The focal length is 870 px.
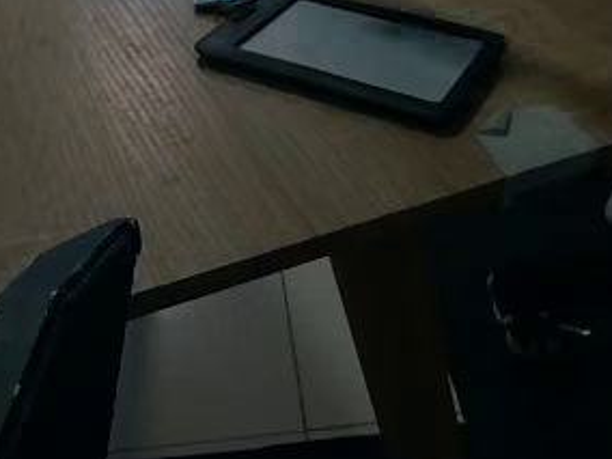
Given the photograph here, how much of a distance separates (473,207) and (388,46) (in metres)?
0.086

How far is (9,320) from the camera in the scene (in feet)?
0.276

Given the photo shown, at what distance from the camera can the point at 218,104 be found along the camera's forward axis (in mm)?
315

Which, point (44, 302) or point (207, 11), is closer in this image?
point (44, 302)

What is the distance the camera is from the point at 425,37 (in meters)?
0.342

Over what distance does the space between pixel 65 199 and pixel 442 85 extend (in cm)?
13.6

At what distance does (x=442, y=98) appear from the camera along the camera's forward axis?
30.7 centimetres

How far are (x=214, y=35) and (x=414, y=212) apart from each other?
0.122 metres

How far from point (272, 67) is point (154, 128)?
2.01 inches

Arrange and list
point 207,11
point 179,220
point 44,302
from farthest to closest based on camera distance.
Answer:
1. point 207,11
2. point 179,220
3. point 44,302

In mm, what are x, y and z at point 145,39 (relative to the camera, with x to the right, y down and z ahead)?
(-65, -76, 352)

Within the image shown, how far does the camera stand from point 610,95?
31.8 centimetres

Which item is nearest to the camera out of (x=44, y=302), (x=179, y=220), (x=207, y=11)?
(x=44, y=302)

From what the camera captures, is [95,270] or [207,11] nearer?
[95,270]

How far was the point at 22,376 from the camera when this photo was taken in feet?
0.250

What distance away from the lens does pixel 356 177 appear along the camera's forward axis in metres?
0.283

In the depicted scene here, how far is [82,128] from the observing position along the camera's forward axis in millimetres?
304

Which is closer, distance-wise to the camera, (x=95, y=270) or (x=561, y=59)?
(x=95, y=270)

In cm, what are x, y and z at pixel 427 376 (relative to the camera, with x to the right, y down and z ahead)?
(6.9, 8.2, 50.7)

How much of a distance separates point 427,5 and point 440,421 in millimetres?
264

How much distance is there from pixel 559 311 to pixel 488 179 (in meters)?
0.852

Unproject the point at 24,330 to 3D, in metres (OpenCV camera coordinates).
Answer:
(-0.025, 0.009, 0.082)

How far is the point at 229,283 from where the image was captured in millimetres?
258
